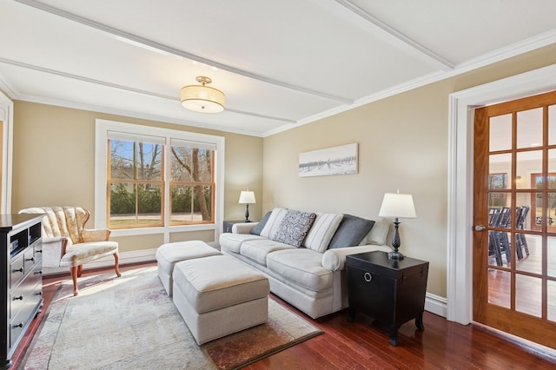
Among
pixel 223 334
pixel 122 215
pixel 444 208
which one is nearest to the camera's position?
pixel 223 334

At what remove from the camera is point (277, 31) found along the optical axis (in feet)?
6.75

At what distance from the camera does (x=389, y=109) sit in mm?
3221

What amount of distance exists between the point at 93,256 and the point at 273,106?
3.03m

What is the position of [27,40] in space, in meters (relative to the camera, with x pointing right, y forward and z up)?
(-2.06, 2.21, 1.19)

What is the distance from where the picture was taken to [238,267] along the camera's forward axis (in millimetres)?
2533

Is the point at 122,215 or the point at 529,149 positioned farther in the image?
the point at 122,215

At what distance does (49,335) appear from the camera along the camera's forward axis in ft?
7.19

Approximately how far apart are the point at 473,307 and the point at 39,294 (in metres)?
4.18

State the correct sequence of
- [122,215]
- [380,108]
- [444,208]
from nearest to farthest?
[444,208] < [380,108] < [122,215]

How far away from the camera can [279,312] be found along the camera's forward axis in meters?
2.67

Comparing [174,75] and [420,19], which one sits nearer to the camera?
[420,19]

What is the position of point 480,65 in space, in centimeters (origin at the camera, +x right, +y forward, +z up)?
(183, 243, 108)

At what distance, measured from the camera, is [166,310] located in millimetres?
2672

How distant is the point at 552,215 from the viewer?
212cm

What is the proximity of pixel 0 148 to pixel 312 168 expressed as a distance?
13.5 ft

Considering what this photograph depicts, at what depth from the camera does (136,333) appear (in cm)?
226

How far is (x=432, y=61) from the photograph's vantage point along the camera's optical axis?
241 centimetres

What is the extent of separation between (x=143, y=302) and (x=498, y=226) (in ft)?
11.6

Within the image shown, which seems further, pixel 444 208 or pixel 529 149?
pixel 444 208

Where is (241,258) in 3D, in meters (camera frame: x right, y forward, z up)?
(-0.52, 3.88, -1.06)

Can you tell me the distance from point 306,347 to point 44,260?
299 centimetres

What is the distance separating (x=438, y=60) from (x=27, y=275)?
396cm
